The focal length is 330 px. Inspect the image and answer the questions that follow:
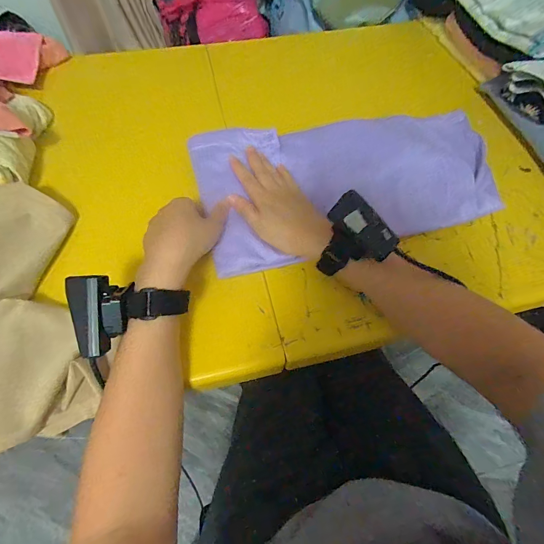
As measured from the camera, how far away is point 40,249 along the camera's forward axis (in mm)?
361

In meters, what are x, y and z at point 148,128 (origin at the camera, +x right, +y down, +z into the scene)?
(-0.185, -0.215, 0.492)

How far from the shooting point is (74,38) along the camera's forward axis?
2.777 ft

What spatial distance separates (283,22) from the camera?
69.4 centimetres

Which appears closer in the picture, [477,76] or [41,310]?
[41,310]

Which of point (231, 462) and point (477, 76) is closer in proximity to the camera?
point (231, 462)

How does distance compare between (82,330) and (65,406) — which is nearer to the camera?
(82,330)

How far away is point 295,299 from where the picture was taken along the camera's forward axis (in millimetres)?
365

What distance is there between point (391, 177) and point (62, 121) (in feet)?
1.525

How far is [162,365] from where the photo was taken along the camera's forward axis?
0.939 ft

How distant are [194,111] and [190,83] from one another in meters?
0.055

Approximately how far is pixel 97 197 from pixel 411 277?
391 millimetres

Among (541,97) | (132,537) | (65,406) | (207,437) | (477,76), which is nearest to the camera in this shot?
(132,537)

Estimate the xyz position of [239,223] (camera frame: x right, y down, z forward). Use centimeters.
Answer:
(-3.8, -5.7, 38.2)

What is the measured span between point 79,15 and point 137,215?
0.744m

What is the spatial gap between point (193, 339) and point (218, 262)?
0.293ft

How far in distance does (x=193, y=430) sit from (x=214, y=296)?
692 mm

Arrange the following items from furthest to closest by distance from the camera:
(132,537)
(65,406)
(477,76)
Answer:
(477,76) > (65,406) > (132,537)

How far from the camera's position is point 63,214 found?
388 millimetres

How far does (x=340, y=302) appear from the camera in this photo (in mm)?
357

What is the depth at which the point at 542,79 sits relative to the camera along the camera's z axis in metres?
0.408

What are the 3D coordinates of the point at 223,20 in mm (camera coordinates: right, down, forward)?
(-105, -544, 709)

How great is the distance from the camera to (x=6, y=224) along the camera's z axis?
0.358 m
